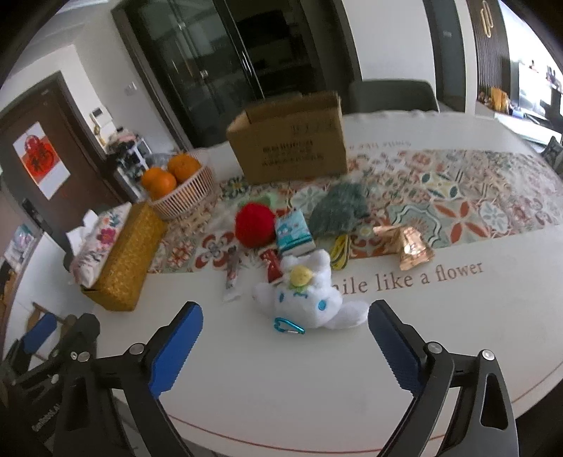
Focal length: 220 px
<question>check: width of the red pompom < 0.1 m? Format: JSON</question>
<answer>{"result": true}</answer>
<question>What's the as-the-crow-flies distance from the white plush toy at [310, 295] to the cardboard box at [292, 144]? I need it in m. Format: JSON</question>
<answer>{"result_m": 0.294}</answer>
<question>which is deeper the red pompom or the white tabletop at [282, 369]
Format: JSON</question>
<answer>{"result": "red pompom"}</answer>
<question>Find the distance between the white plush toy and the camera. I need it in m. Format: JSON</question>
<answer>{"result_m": 0.235}</answer>
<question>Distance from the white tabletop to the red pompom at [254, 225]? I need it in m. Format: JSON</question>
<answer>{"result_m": 0.218}</answer>
